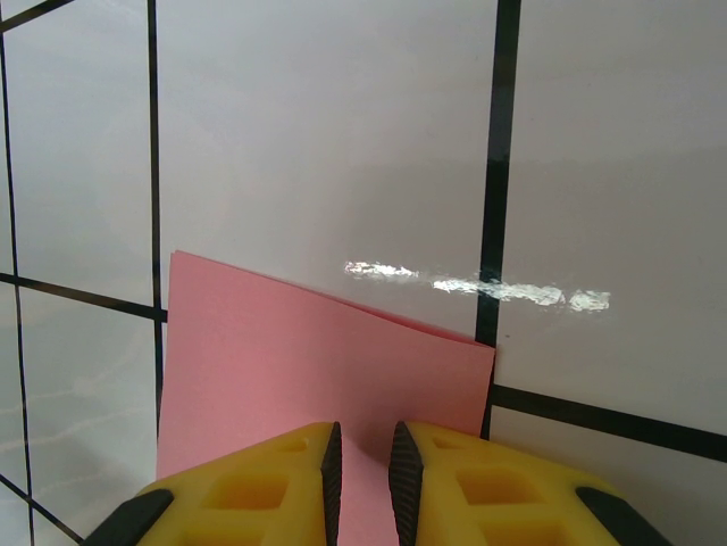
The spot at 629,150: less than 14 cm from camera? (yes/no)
Yes
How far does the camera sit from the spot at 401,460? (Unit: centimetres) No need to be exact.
About 9 cm
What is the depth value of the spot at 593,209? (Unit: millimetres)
About 70 mm
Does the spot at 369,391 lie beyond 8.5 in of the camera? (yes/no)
No
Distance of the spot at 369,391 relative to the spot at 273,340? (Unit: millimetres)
About 29 mm
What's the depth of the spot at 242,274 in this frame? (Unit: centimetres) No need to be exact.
About 11 cm
